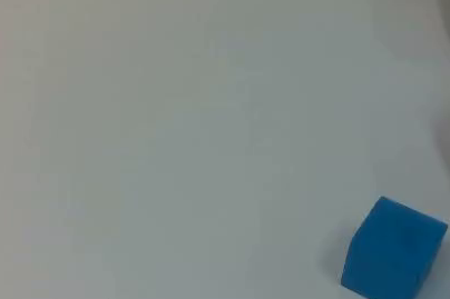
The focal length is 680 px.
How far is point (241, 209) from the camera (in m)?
0.522
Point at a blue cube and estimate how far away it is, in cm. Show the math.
Position in the image: (394, 247)
Endpoints: (369, 298), (413, 210)
Size in the image = √((413 − 369)² + (298 − 210)²) = 98 px
True size ≈ 6.6 cm
Depth = focal length × true size ÷ size in the image = 680 × 6.6 ÷ 98 = 45.8 cm
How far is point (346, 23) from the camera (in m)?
0.685
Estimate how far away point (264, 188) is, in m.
0.537
